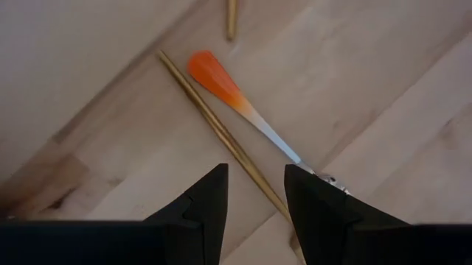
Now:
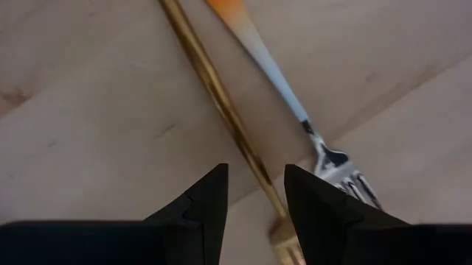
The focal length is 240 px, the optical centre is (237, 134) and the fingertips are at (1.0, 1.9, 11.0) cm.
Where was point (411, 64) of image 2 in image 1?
[360, 111]
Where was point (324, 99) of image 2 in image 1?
[309, 145]
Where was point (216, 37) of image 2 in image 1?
[232, 120]
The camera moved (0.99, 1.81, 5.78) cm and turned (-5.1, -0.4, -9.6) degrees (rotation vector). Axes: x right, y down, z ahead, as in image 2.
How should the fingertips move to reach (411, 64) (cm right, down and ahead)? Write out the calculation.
In image 1: (360, 111)
Lens distortion: small
With the camera's turn undone = (360, 111) rotated by (5.1, 0.4, 9.6) degrees = (367, 111)
Disparity in y = 111 - 64 = 47 px
Pixels from centre = 111 - 134 = -23 px
Depth = (focal length · move down - pixels from centre · move ahead) / disparity = (240 · 1.81 - (-23) · 5.78) / 47 = (434.4 - (-132.94)) / 47 = 567.34 / 47 = 12.1 cm
Right of the camera = (x - centre x) · depth / focal length = (411 - 237) · 12.1 / 240 = 8.8 cm
Down from the camera = (y - centre y) · depth / focal length = (64 - 134) · 12.1 / 240 = -3.5 cm
From the fingertips = (right, down, depth) - fingertips = (8.8, -3.5, 12.1) - (1.0, 1.9, 11.0) = (7.8, -5.4, 1.1) cm
Between the fingers? no
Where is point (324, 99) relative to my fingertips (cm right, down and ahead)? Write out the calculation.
In image 1: (309, 145)
Lens distortion: small
With the camera's turn undone = (309, 145) rotated by (5.1, 0.4, 9.6) degrees = (310, 136)
Disparity in y = 136 - 99 = 37 px
Pixels from centre = 136 - 134 = 2 px
Depth = (focal length · move down - pixels from centre · move ahead) / disparity = (240 · 1.81 - 2 · 5.78) / 37 = (434.4 - 11.56) / 37 = 422.84 / 37 = 11.4 cm
Right of the camera = (x - centre x) · depth / focal length = (324 - 237) · 11.4 / 240 = 4.1 cm
Down from the camera = (y - centre y) · depth / focal length = (99 - 134) · 11.4 / 240 = -1.7 cm
From the fingertips = (right, down, depth) - fingertips = (4.1, -1.7, 11.4) - (1.0, 1.9, 11.0) = (3.1, -3.6, 0.4) cm
Between the fingers? no
